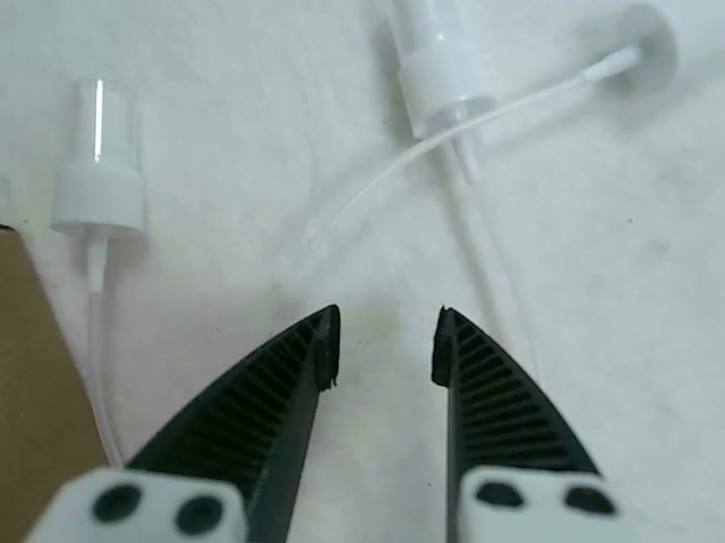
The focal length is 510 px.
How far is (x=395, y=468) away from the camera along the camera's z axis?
0.486 ft

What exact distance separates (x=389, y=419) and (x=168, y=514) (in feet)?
0.293

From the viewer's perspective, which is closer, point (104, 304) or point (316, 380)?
point (316, 380)

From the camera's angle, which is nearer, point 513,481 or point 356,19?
point 513,481

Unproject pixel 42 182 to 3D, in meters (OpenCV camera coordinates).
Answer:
(-0.106, -0.029, 0.164)

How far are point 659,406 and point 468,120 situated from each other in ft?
0.313

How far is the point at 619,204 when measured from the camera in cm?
14.8

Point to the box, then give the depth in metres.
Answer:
(19, 385), 0.129 metres

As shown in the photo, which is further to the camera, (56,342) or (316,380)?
(56,342)

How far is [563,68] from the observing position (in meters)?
0.152

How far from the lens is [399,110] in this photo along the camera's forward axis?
0.155 m

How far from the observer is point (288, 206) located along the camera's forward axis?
6.15 inches

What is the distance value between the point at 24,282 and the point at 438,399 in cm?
12.5

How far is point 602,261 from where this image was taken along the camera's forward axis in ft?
0.482

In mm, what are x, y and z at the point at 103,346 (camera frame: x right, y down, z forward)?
(-83, 23, 158)

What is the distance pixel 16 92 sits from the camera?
167 millimetres

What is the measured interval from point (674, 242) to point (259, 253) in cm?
12.0

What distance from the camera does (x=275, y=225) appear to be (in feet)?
0.512
